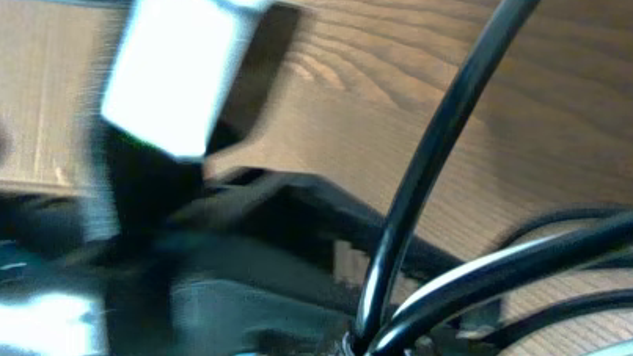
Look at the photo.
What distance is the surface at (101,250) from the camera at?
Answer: 122 mm
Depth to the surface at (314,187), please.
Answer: 176 mm
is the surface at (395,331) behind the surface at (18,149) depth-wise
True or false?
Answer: false
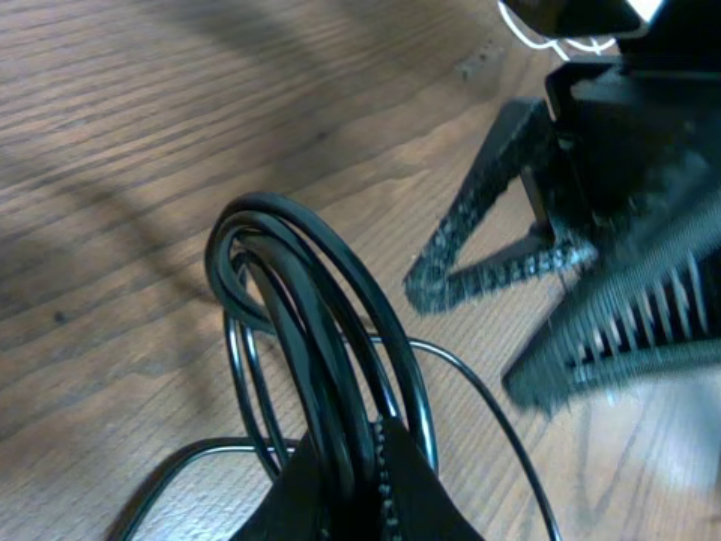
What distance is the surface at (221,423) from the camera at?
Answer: 195 mm
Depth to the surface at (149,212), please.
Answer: 206 mm
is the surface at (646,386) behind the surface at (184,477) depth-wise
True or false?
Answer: true
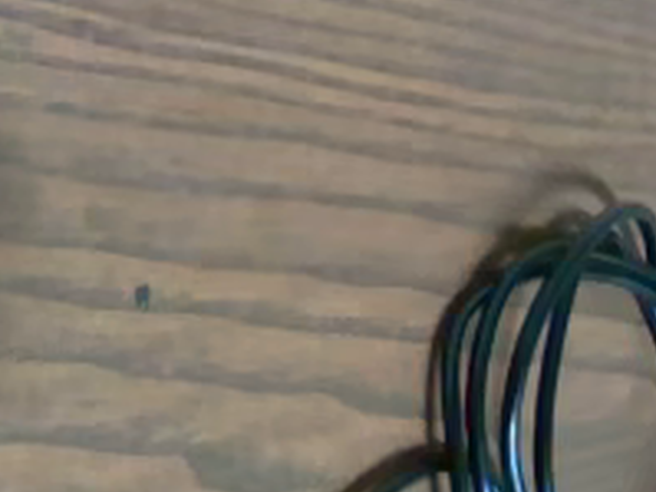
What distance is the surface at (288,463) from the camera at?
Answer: 227 mm
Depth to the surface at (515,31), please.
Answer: 301 mm
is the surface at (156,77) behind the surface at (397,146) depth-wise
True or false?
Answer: false
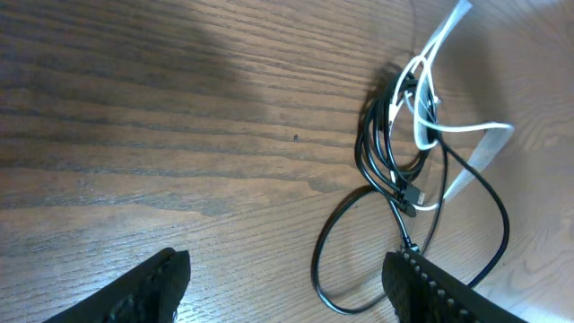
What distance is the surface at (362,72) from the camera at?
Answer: 247 mm
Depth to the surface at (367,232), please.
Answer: 249 mm
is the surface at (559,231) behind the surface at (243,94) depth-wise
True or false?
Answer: true
